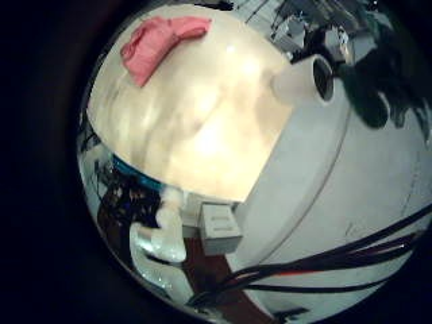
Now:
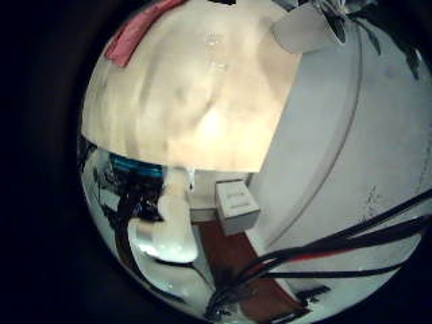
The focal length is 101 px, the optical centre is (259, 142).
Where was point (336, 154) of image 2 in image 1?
[319, 190]
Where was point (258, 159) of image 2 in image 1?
[245, 191]
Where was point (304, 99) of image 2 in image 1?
[295, 137]
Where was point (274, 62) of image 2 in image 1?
[268, 112]
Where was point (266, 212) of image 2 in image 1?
[247, 239]
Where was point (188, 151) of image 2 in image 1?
[186, 175]
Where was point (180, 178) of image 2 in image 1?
[176, 197]
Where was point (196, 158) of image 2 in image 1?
[191, 181]
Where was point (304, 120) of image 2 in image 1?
[292, 156]
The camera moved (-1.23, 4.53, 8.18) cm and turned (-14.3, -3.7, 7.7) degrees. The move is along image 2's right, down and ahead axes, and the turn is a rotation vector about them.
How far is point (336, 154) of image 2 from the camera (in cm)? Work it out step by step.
In image 1: (319, 190)
Lens distortion: too large to triangulate
Depth ≈ 56.7 cm
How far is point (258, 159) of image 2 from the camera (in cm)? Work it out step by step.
In image 1: (245, 191)
Lens distortion: small
With the camera's turn undone = (245, 191) rotated by (14.3, 3.7, -7.7) degrees = (257, 163)
Disparity in y = 163 − 159 = 4 px, too small to triangulate
Depth ≈ 44.4 cm
